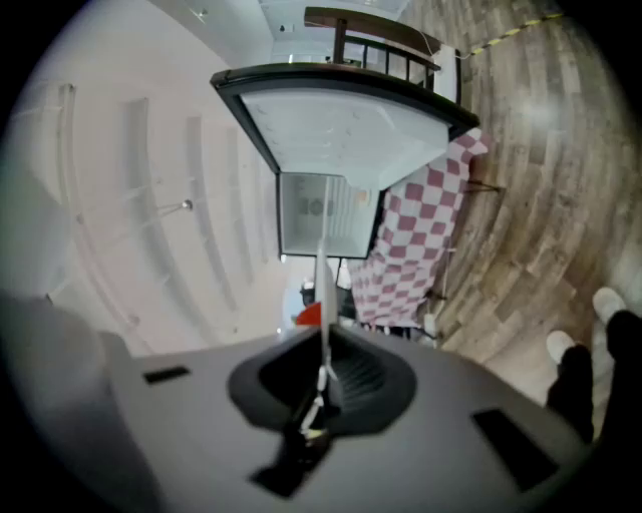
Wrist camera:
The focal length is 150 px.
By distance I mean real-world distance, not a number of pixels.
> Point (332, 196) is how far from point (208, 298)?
368 centimeters.
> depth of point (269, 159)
40 centimeters.
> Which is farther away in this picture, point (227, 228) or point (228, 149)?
Point (227, 228).
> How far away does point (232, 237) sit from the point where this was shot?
347 centimeters.
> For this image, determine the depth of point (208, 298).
291 centimeters.
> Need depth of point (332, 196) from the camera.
79 centimeters.
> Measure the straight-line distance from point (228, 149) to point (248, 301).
375 centimeters.
